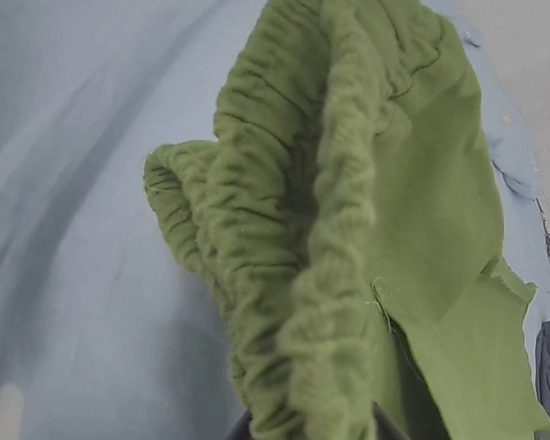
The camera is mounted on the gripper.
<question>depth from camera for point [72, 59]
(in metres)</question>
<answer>0.111 m</answer>
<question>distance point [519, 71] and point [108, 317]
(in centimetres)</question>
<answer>194.9 cm</answer>
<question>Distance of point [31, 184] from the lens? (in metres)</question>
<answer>0.092 m</answer>
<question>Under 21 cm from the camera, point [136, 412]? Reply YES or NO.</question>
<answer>YES</answer>
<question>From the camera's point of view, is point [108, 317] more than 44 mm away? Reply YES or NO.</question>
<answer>YES</answer>
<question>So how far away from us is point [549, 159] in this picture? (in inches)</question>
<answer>39.1 in</answer>
